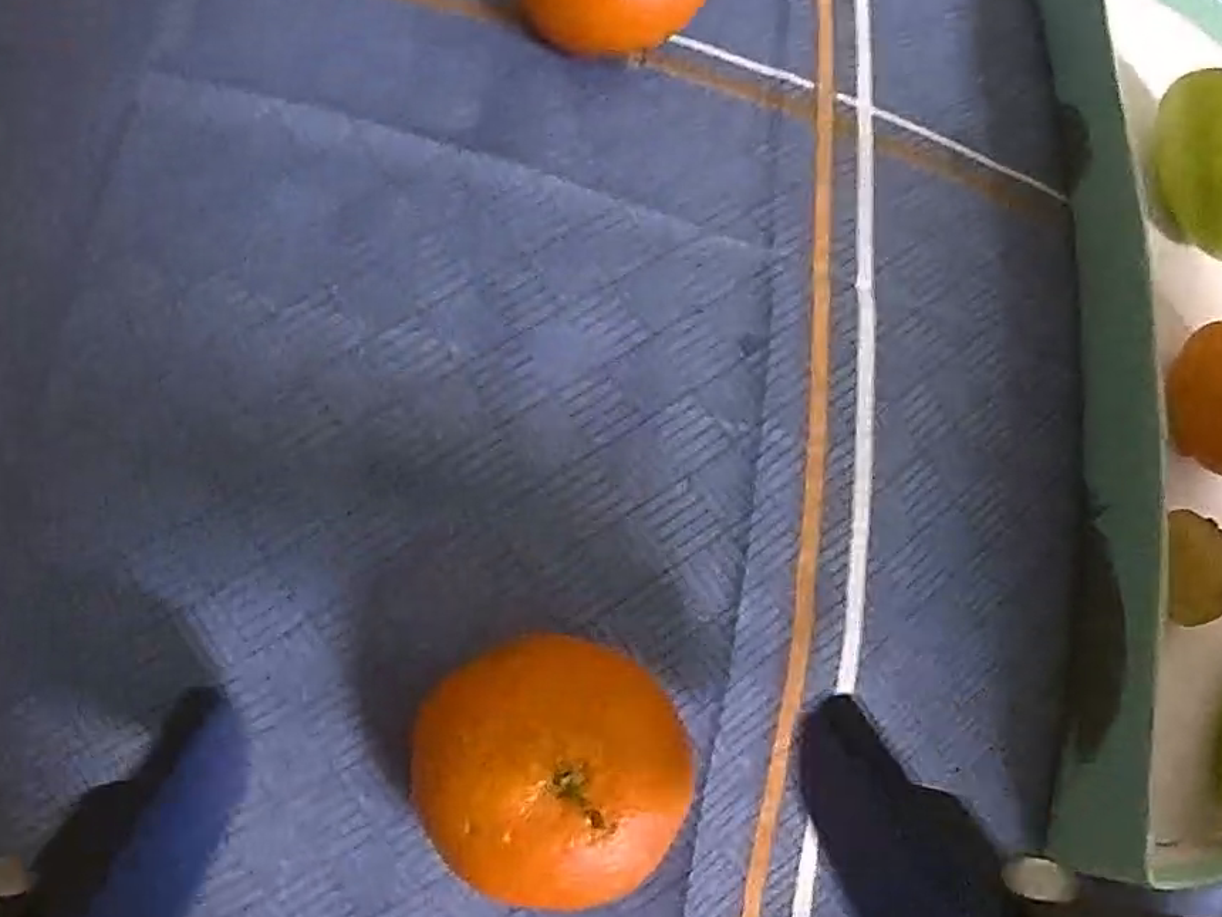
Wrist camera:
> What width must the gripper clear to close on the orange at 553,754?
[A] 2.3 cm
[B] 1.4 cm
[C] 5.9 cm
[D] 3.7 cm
D
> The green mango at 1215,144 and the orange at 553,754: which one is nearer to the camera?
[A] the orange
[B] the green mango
A
